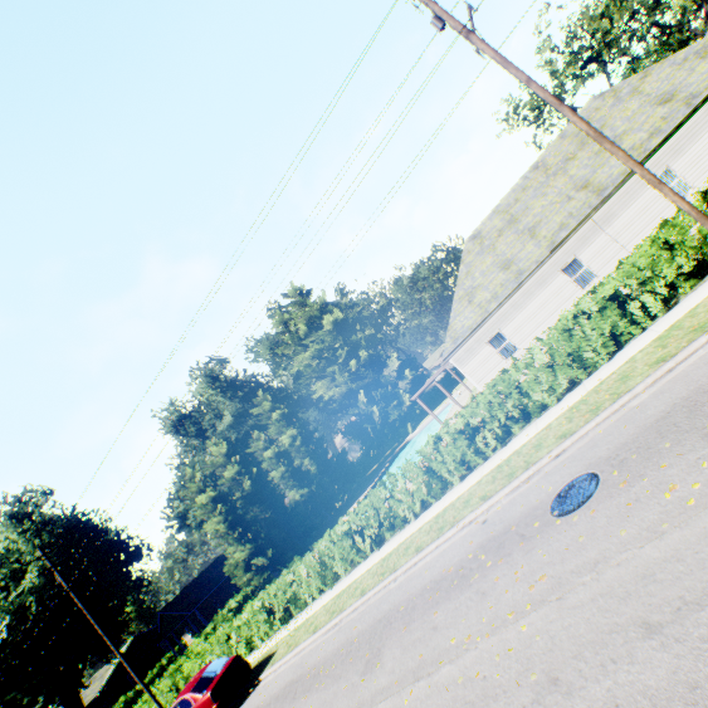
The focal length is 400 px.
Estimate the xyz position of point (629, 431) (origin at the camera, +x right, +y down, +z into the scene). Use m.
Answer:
(5.29, 1.50, 7.56)

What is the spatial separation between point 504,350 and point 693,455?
1651 centimetres

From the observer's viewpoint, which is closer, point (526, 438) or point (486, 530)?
point (486, 530)

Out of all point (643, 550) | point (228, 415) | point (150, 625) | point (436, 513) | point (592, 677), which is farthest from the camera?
point (150, 625)

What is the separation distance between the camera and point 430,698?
6054mm

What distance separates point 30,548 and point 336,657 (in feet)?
121

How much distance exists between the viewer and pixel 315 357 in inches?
2055

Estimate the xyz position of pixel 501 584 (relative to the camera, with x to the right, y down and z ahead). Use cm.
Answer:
(259, 404, 697)

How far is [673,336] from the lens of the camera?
9.11 metres

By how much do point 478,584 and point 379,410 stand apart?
4111 centimetres

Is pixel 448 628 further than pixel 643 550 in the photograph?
Yes

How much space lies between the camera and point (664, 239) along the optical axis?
11047 millimetres

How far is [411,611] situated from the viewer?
8.99 m

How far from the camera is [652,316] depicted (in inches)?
451

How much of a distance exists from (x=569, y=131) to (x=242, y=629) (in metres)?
31.1

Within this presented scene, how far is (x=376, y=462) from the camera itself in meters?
56.3

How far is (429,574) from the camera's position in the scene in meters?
9.91

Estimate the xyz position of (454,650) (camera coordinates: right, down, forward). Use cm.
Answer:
(165, 487, 652)

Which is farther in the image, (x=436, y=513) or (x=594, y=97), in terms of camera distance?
(x=594, y=97)

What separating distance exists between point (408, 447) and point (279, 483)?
1435cm

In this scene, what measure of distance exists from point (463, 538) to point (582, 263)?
15390mm

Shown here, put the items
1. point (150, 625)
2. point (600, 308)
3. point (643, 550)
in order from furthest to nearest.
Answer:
point (150, 625), point (600, 308), point (643, 550)

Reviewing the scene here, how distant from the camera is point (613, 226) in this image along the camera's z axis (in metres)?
18.5
